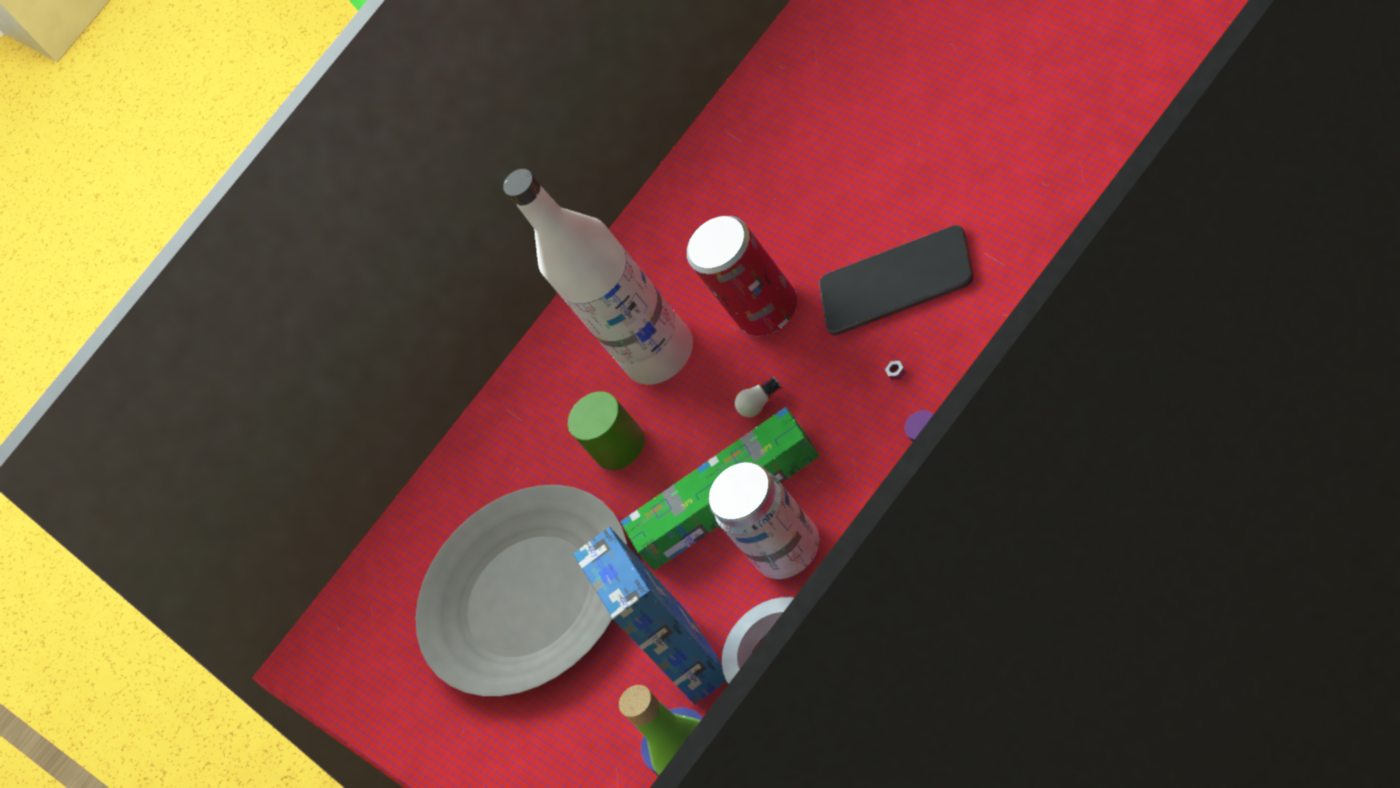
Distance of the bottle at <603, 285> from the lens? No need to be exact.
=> Its depth is about 3.3 meters.
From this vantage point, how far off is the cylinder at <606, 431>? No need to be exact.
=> Approximately 3.4 meters.
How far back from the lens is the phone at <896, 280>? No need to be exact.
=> Roughly 3.4 meters from the viewpoint.
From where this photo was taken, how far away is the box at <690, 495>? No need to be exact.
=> 3.3 meters, roughly.
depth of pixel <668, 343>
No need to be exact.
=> I'd say 3.4 meters.
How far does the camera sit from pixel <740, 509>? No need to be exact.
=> Roughly 3.2 meters from the viewpoint.
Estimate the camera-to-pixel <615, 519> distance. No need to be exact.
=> Close to 3.4 meters.
